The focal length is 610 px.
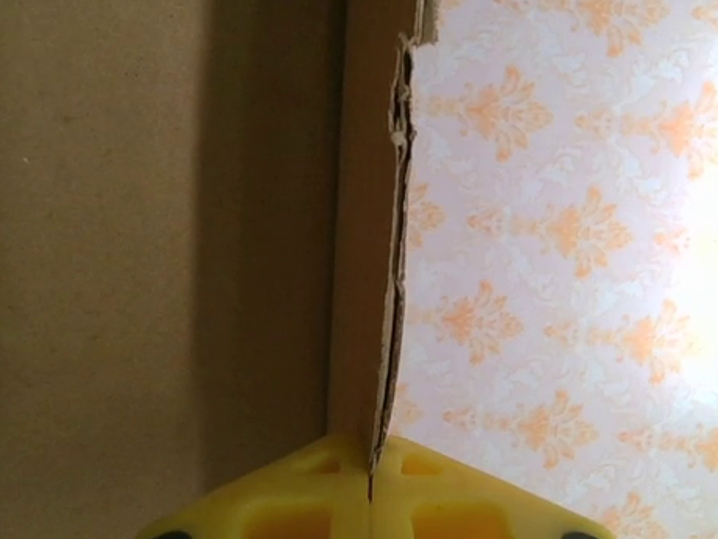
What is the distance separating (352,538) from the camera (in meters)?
0.07

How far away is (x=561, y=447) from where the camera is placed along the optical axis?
1.434 feet

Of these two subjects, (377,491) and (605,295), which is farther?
(605,295)

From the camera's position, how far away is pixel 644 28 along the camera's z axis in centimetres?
36.9

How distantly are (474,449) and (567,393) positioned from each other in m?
0.08

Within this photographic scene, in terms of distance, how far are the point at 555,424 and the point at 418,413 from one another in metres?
0.10

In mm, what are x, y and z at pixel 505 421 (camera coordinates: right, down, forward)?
(104, 108, 436)

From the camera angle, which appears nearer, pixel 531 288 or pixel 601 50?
pixel 601 50

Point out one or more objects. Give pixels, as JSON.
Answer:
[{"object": "upright cardboard wall", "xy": [369, 260]}]

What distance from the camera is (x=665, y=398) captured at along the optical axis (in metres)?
0.42

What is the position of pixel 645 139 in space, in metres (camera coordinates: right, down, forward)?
(0.185, -0.084, 0.384)

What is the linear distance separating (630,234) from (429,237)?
133 mm

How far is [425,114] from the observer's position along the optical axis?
0.39 meters

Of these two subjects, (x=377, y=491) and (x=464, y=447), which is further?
(x=464, y=447)

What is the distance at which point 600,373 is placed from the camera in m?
0.42

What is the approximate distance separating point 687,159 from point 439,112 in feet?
0.54

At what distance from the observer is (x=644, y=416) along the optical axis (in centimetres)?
42.6

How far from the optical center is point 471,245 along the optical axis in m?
0.41
